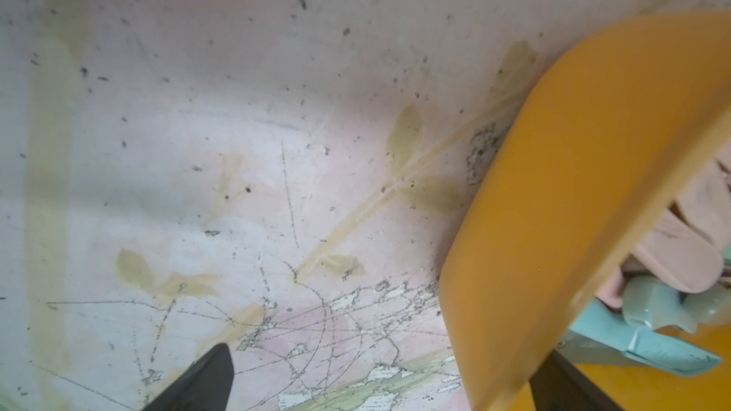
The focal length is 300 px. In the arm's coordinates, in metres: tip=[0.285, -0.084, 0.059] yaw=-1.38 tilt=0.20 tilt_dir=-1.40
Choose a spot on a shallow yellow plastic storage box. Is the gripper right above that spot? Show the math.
Shallow yellow plastic storage box: at (631, 111)
Going straight down, the gripper lands at: (362, 260)
Error right in the picture ≈ 0.055 m
Error up in the picture ≈ 0.072 m
Picture right, in the arm's axes = (cos(yaw), sin(yaw)) = (cos(-1.38), sin(-1.38)) = (0.190, -0.982)
Picture up, in the arm's axes = (-sin(yaw), cos(yaw)) = (0.982, 0.190)
Move = error right × picture right + error up × picture up = 0.055 × (0.190, -0.982) + 0.072 × (0.982, 0.190) = (0.081, -0.040) m
New position = tip + move = (0.285, -0.084) + (0.081, -0.040) = (0.366, -0.124) m
Length of the move = √(0.081² + (-0.040)²) = 0.090 m
Lined up (within 0.02 m)? 0.090 ≥ 0.02, so no
